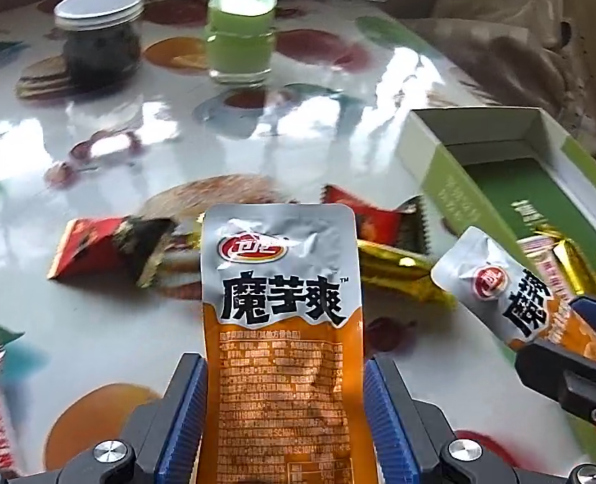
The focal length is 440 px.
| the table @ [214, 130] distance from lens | 28.4 cm |
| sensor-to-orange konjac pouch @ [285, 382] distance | 12.3 cm |
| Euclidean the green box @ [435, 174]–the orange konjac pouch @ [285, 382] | 18.4 cm |
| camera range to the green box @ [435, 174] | 26.2 cm |
